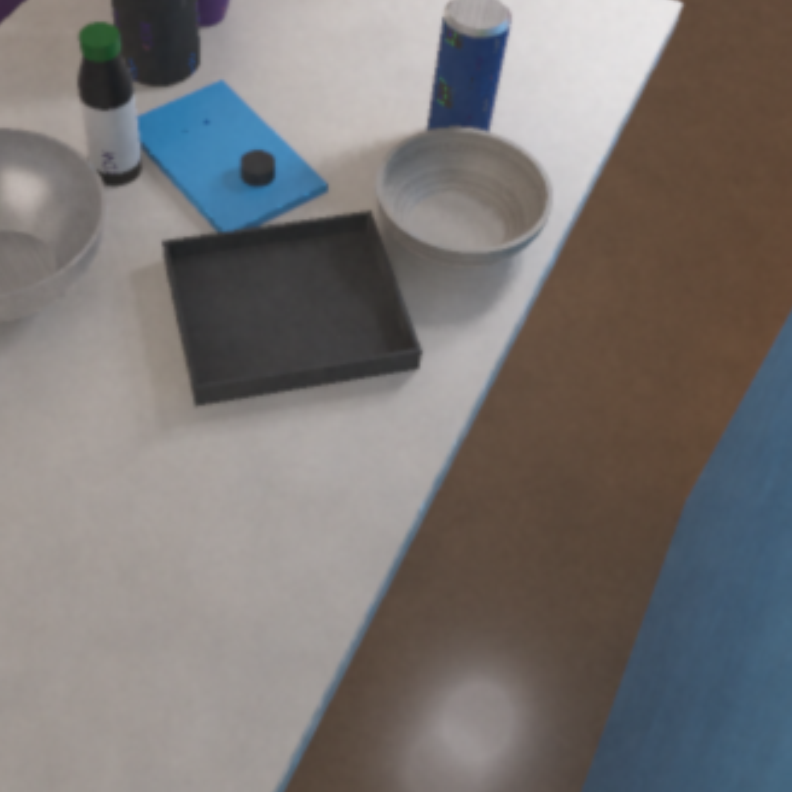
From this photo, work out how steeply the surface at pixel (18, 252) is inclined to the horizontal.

0°

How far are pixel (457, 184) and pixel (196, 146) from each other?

220mm

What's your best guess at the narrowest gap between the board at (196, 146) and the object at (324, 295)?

8mm

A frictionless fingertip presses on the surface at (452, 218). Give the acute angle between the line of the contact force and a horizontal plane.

90°

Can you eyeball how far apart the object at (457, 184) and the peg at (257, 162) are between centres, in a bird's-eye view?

168mm

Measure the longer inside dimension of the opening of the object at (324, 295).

159mm

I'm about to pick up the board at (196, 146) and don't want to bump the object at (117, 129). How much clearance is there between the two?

8mm

